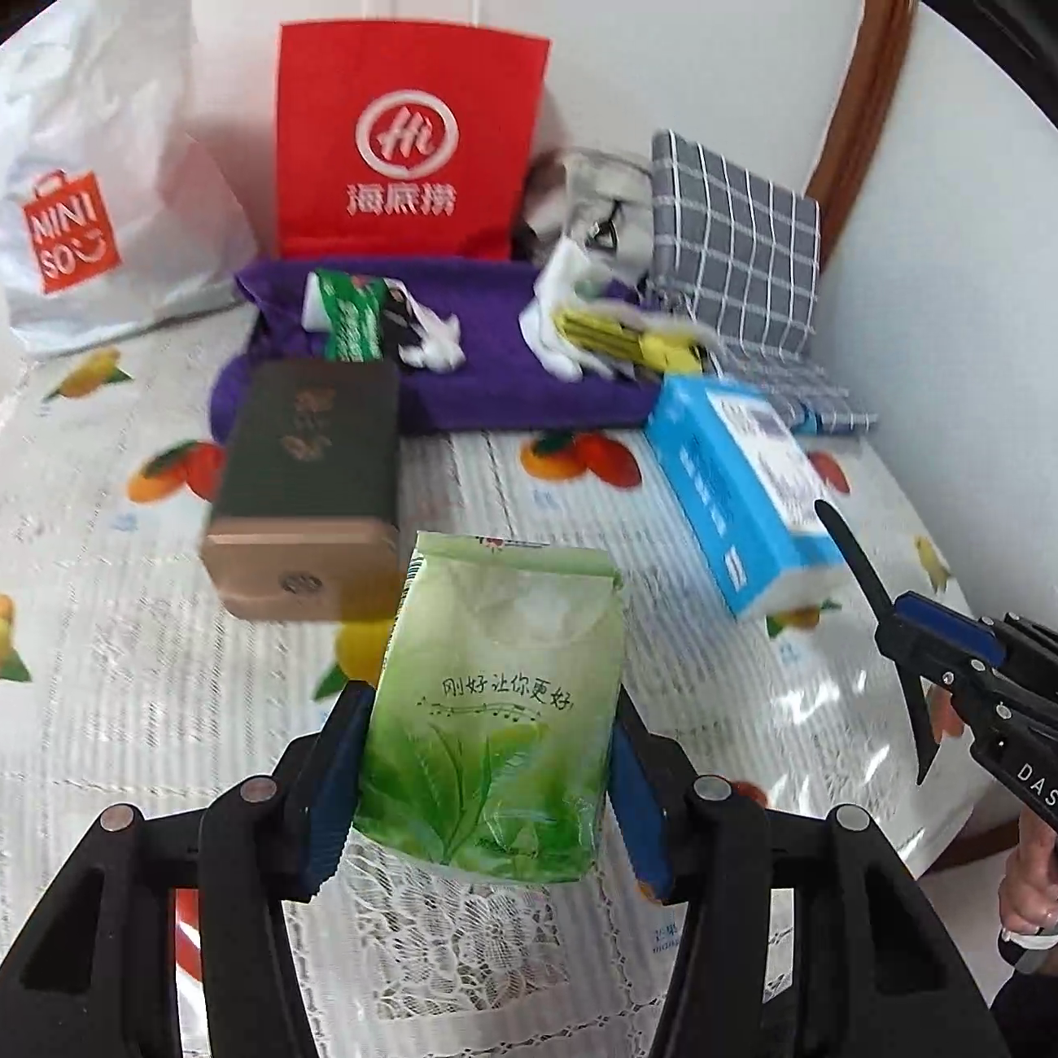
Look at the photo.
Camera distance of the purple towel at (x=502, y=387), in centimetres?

29.0 centimetres

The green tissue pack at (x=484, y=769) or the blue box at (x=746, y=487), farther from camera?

the blue box

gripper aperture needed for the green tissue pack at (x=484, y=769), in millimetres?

49 millimetres

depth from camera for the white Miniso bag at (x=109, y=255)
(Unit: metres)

0.243 metres

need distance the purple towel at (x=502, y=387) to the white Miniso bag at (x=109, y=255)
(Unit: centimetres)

32.6 centimetres

